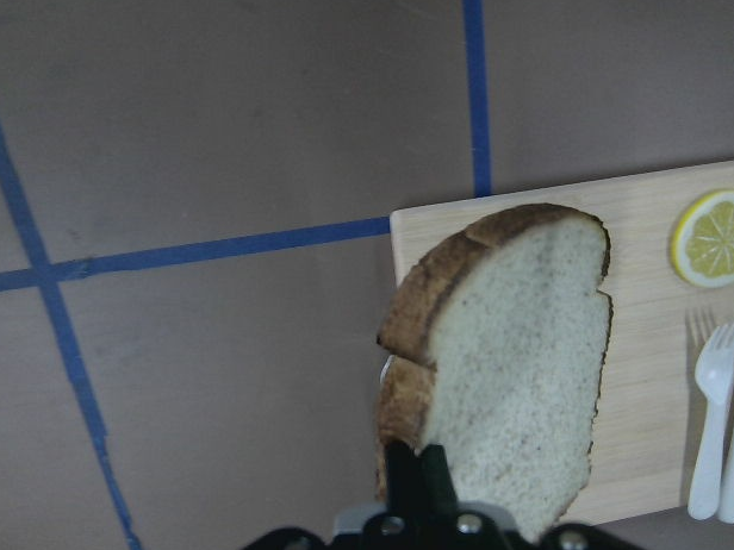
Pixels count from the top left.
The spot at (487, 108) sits 29.0 centimetres from the camera.
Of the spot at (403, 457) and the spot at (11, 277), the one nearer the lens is the spot at (403, 457).
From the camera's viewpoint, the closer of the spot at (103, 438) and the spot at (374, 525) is the spot at (374, 525).
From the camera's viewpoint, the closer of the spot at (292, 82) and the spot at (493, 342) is the spot at (493, 342).
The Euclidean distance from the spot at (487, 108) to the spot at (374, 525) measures 23.3 centimetres.
